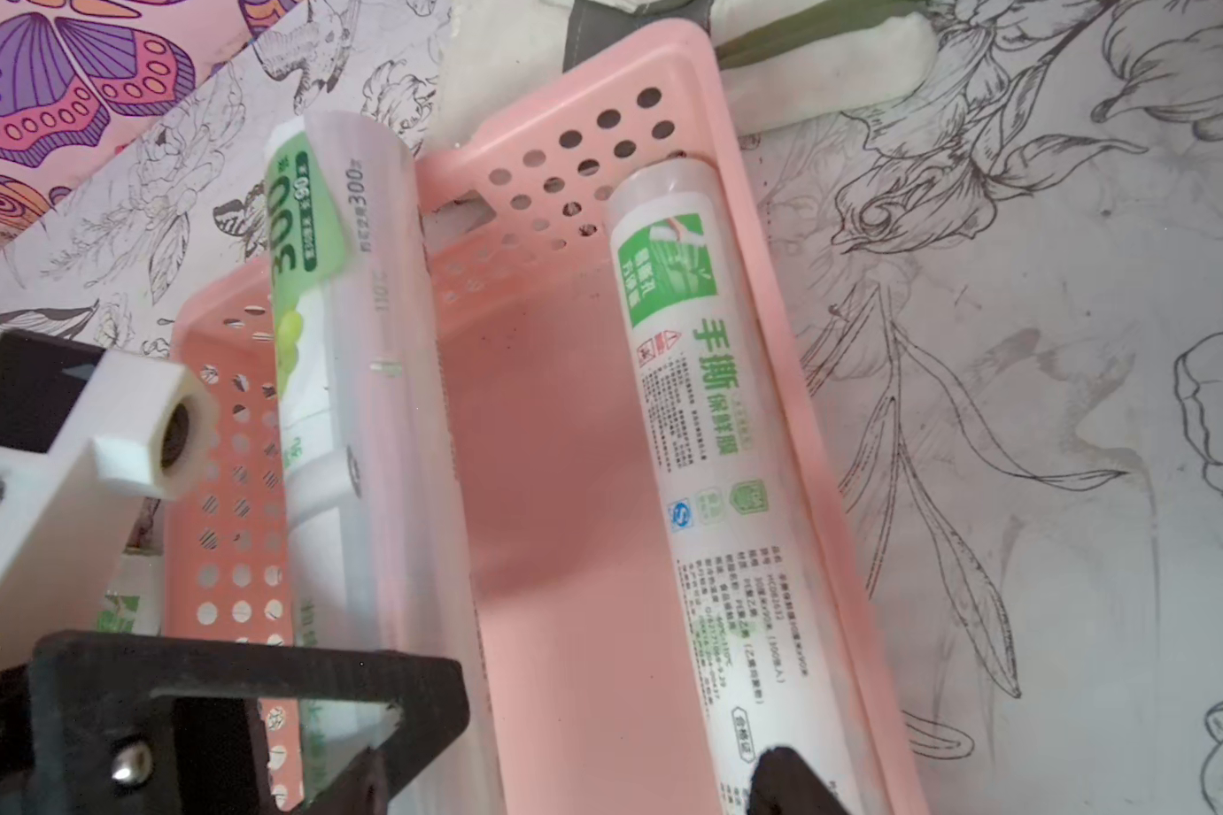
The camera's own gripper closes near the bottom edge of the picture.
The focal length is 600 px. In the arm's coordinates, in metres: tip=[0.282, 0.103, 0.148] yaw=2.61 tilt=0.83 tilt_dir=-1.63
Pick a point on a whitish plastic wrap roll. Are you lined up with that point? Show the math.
Whitish plastic wrap roll: at (360, 385)
Spot straight below the gripper: (715, 705)
Error right in the image ≈ -0.075 m
Error up in the image ≈ 0.081 m
Image right, in the arm's axes = (cos(yaw), sin(yaw)) = (cos(2.61), sin(2.61)) = (-0.862, 0.507)
Image up, in the arm's axes = (-sin(yaw), cos(yaw)) = (-0.507, -0.862)
Move = error right × image right + error up × image up = -0.075 × (-0.862, 0.507) + 0.081 × (-0.507, -0.862) = (0.024, -0.108) m
Goal = tip + move = (0.282, 0.103) + (0.024, -0.108) = (0.306, -0.005) m
Length of the move = √(0.024² + (-0.108)²) = 0.111 m
Lined up (within 0.02 m)? 0.111 ≥ 0.02, so no
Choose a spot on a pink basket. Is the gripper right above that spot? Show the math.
Pink basket: at (546, 495)
Spot straight below the gripper: (715, 705)
Error right in the image ≈ -0.080 m
Error up in the image ≈ 0.070 m
Image right, in the arm's axes = (cos(yaw), sin(yaw)) = (cos(2.61), sin(2.61)) = (-0.862, 0.507)
Image up, in the arm's axes = (-sin(yaw), cos(yaw)) = (-0.507, -0.862)
Move = error right × image right + error up × image up = -0.080 × (-0.862, 0.507) + 0.070 × (-0.507, -0.862) = (0.033, -0.101) m
Goal = tip + move = (0.282, 0.103) + (0.033, -0.101) = (0.315, 0.002) m
Length of the move = √(0.033² + (-0.101)²) = 0.106 m
Lined up (within 0.02 m)? 0.106 ≥ 0.02, so no
